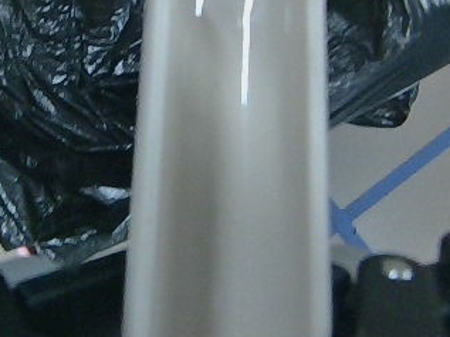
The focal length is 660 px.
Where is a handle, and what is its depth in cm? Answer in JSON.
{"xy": [227, 289], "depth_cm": 12.0}
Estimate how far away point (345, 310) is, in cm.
10.7
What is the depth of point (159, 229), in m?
0.11
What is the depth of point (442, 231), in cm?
40.8
